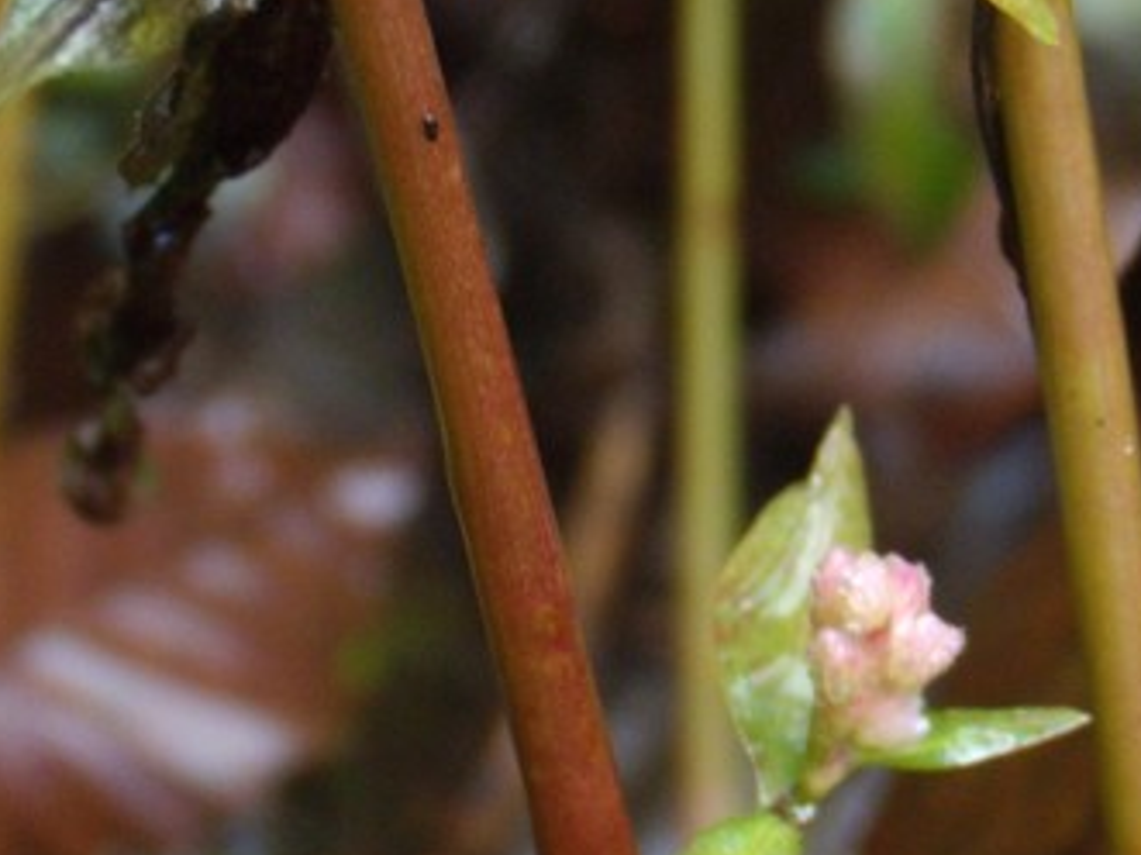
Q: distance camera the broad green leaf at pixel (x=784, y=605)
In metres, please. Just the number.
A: 0.196
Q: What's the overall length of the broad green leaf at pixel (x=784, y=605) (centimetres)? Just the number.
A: 1.8
